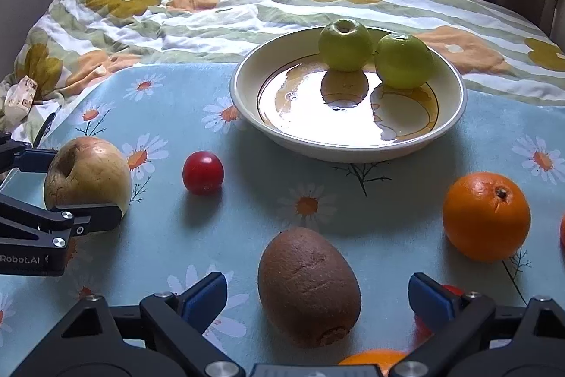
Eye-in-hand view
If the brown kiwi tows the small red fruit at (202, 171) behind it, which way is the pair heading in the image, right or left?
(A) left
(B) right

B

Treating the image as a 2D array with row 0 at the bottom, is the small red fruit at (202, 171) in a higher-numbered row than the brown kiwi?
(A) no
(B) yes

B

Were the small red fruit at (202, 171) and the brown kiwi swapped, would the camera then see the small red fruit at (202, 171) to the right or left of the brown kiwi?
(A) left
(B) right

B

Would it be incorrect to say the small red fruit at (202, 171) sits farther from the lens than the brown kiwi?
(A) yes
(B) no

B

